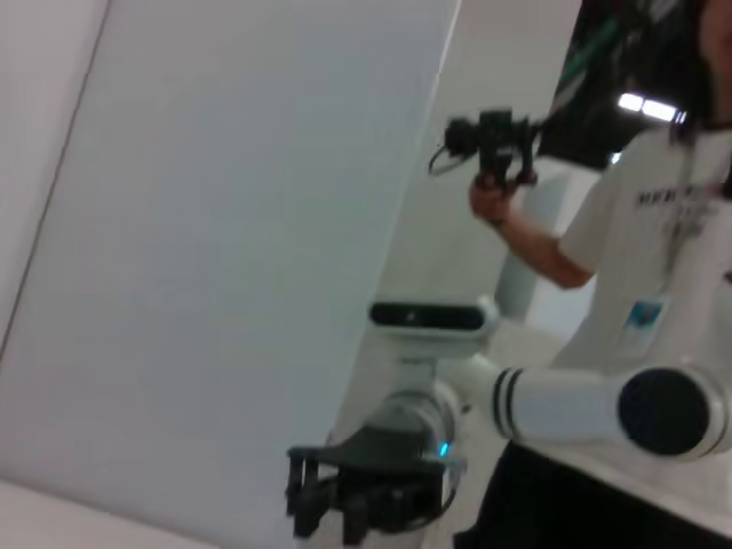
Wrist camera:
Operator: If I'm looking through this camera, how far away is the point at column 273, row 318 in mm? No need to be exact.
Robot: 802 millimetres
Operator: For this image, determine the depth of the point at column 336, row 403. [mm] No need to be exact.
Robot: 809 millimetres
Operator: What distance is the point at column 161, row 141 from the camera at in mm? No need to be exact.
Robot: 788 millimetres
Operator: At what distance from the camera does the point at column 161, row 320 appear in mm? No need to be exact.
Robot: 799 millimetres
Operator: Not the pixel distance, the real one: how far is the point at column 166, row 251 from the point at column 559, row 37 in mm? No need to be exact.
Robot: 1344 millimetres
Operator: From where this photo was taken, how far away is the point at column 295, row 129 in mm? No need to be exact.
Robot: 791 millimetres
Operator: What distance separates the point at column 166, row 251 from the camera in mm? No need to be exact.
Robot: 795 millimetres
